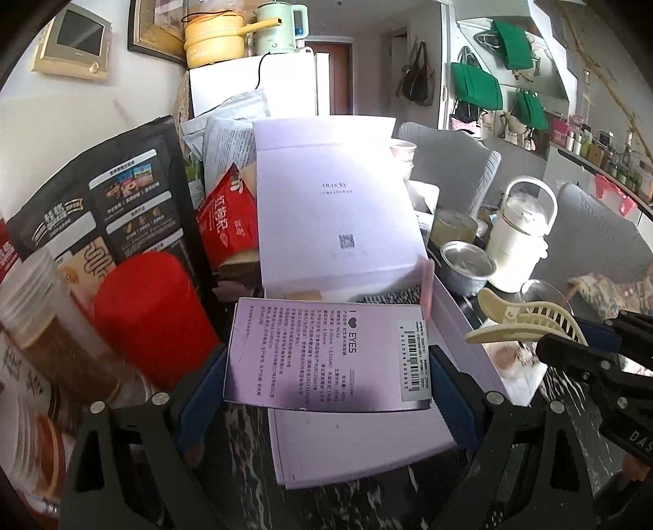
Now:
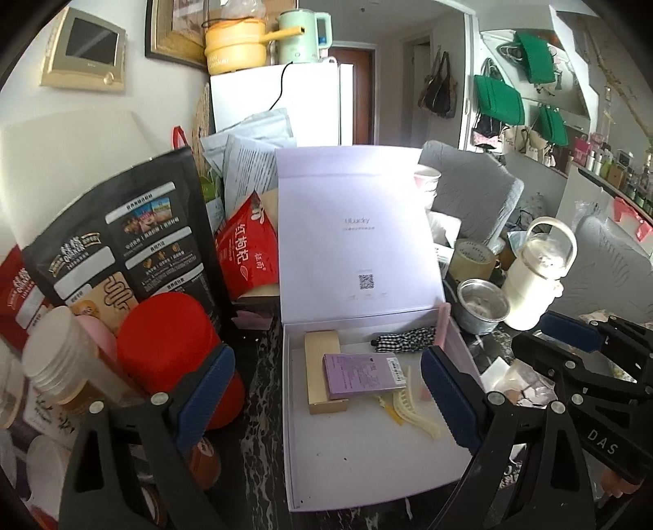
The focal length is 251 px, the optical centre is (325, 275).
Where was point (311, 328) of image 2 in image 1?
[292, 289]
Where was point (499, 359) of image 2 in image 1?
[488, 320]
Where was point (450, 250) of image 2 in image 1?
[430, 216]
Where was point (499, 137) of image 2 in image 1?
[477, 122]
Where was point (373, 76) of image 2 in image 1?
[351, 69]
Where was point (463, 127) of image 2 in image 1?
[441, 114]
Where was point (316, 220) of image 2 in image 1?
[294, 186]
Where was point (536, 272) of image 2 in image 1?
[518, 229]
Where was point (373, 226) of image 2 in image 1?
[351, 190]
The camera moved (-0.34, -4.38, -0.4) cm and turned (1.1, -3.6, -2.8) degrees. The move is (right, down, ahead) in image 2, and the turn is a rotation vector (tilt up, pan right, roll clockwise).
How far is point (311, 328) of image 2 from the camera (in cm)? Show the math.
In image 1: (292, 289)
Lens distortion: small
Without the rotation = (292, 289) rotated by (-1.1, 3.6, 2.8) degrees = (307, 292)
Disparity in y = 292 − 328 = -36 px
Pixels from centre = 292 − 275 = 17 px
Depth = (focal length × move down − pixels from centre × move ahead) / disparity = (251 × (-4.38) − 17 × (-0.4)) / (-36) = (-1099.38 − (-6.8)) / (-36) = -1092.58 / (-36) = 30.3 cm
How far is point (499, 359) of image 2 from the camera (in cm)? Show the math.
In image 1: (488, 320)
Lens distortion: too large to triangulate
Depth by eye ≈ 30.1 cm
